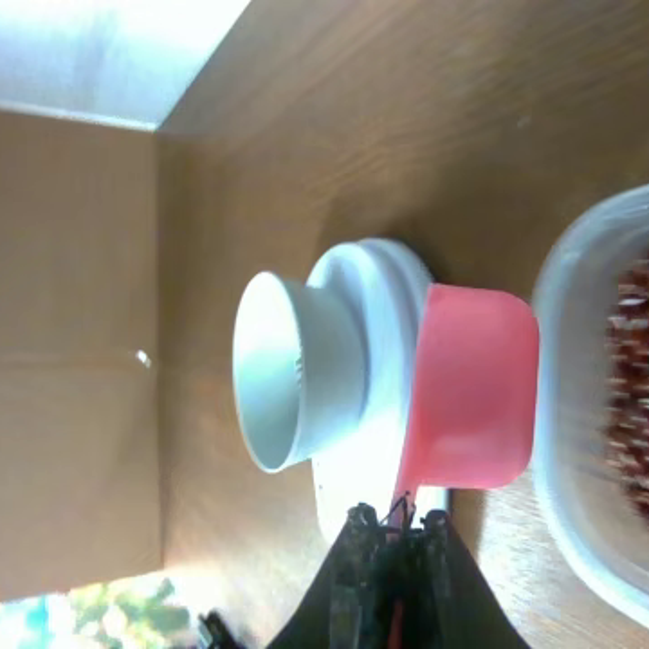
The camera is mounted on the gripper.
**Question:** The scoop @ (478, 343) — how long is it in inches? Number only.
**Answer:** 1.6

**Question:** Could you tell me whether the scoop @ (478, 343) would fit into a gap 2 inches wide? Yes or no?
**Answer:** yes

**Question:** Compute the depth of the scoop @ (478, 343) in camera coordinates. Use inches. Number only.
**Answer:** 4.6

